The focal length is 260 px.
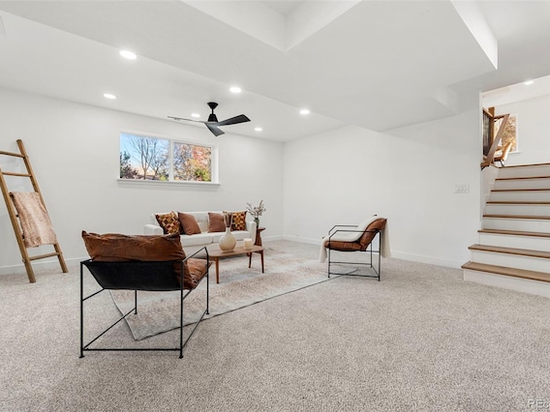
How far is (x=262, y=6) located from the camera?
2096 mm

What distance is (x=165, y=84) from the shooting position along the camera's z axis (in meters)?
3.51

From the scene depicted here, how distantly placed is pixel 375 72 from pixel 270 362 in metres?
2.68

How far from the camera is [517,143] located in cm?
532

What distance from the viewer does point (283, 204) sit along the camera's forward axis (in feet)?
22.6

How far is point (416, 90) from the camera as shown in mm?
2981

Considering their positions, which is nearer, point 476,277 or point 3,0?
point 3,0

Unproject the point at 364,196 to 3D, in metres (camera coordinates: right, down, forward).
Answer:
(1.78, -0.19, 5.09)

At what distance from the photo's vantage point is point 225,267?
393 centimetres

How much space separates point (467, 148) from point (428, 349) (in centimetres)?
326

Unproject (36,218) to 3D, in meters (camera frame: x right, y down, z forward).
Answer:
(-3.24, 0.16, 3.61)

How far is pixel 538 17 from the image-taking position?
220cm

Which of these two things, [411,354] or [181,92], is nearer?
[411,354]

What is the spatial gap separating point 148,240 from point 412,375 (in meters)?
1.77

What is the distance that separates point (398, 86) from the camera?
9.43 feet

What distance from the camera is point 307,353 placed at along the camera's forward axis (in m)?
1.69

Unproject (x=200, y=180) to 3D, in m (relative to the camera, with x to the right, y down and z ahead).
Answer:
(-1.61, -0.56, 5.70)

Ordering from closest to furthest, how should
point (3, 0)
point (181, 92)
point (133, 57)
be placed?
point (3, 0), point (133, 57), point (181, 92)

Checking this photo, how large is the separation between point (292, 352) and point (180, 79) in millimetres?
3330

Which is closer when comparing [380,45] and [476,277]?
[380,45]

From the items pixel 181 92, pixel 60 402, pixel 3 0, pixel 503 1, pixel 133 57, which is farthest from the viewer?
pixel 181 92

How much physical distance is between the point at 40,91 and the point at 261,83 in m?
3.35

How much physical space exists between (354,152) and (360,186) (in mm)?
713
